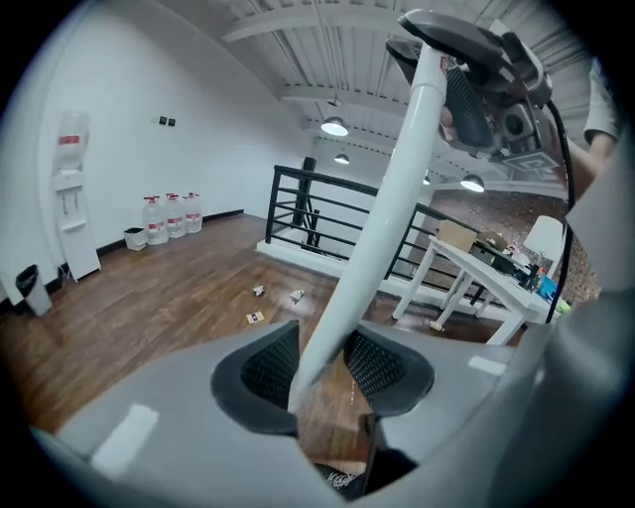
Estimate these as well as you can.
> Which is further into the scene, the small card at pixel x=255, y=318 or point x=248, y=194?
point x=248, y=194
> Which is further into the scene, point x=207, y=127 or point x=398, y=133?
point x=398, y=133
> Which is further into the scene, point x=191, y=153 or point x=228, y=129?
point x=228, y=129
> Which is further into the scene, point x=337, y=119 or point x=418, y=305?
point x=337, y=119
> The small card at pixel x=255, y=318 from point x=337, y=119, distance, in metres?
about 3.07 m
